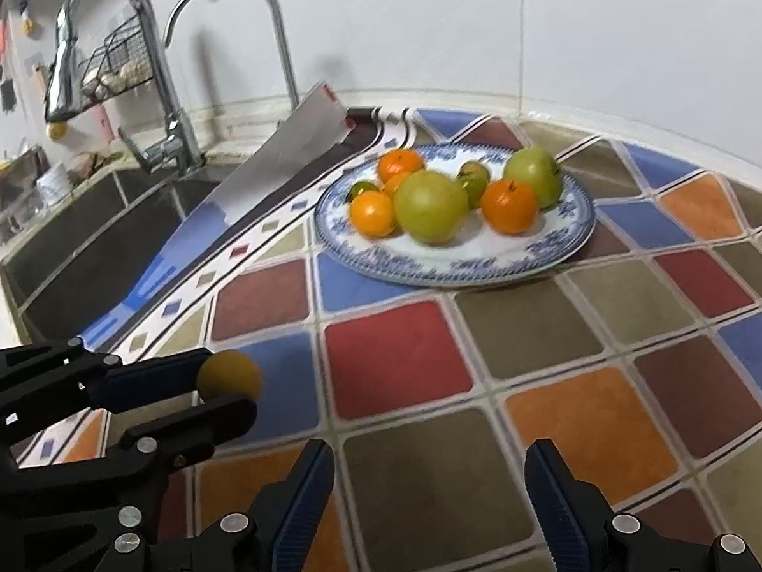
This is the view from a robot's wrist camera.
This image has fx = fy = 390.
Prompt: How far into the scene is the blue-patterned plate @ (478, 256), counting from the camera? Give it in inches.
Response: Roughly 9.8 inches.

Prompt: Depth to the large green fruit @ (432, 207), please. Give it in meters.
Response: I'd say 0.240 meters.

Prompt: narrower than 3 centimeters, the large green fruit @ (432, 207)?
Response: No

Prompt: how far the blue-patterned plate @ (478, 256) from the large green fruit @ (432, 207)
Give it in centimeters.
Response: The distance is about 4.4 centimeters.

